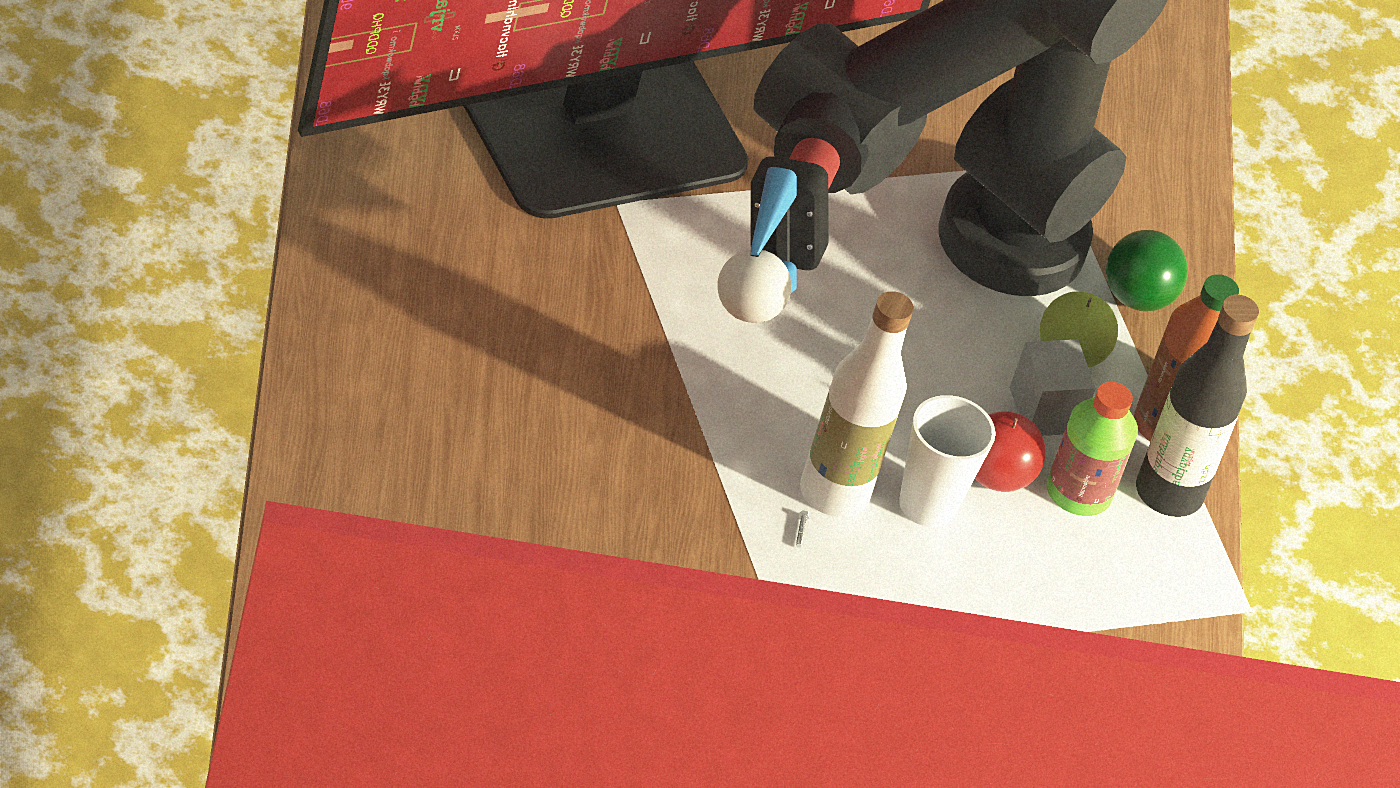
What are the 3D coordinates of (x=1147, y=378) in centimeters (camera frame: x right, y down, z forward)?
(37.9, -1.3, 499.0)

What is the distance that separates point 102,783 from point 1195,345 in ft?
3.691

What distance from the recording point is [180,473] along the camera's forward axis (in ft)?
18.425

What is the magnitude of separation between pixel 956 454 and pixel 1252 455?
106.4 centimetres

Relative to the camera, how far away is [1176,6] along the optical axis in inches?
211.41

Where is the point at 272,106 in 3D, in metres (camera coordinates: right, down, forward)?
(-0.432, -0.291, 5.957)

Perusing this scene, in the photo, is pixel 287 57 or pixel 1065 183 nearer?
pixel 1065 183

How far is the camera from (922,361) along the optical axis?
5.016 metres

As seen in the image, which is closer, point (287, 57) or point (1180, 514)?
point (1180, 514)

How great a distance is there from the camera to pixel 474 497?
15.814 feet

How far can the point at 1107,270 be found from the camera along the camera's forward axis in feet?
16.674

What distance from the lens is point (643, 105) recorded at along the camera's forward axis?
514.0 centimetres

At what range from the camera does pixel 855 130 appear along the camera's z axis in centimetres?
489.9

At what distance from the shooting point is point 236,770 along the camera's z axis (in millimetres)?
4342

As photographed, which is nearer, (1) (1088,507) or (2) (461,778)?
(2) (461,778)

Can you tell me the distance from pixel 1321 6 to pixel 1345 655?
2.979 feet

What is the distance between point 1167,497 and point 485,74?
0.677 m
